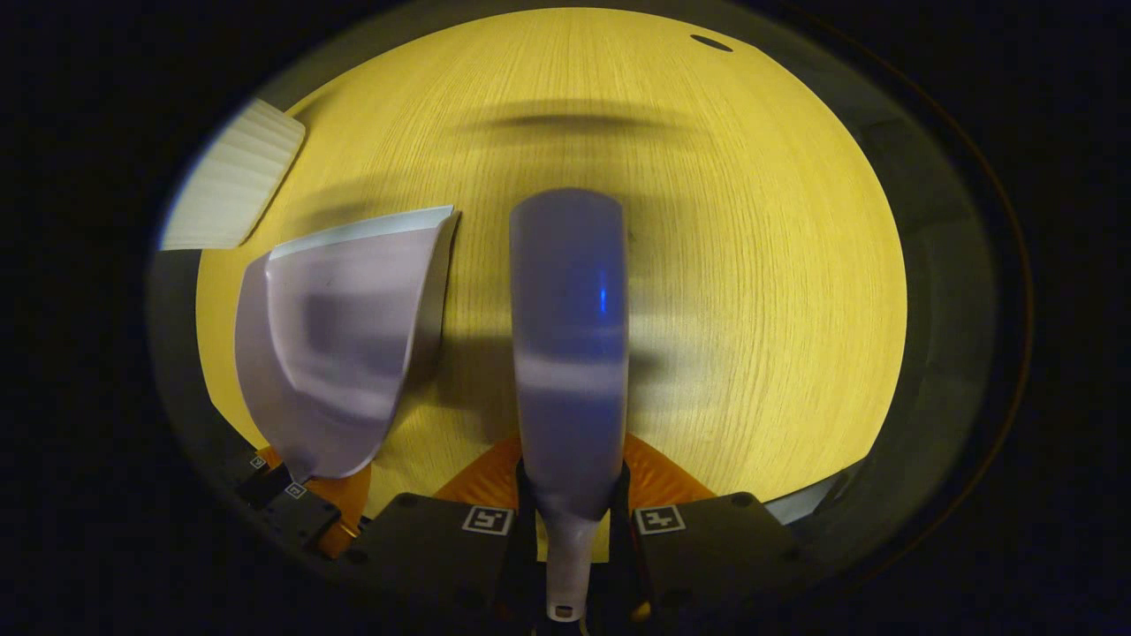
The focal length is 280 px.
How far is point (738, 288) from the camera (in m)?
0.130
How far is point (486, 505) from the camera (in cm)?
7.3
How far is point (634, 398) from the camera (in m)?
0.137
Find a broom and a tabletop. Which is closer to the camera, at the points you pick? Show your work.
Broom: pixel (567, 344), depth ≈ 8.0 cm
Tabletop: pixel (760, 265), depth ≈ 12.8 cm
Comparison: 8.0 < 12.8
Answer: broom
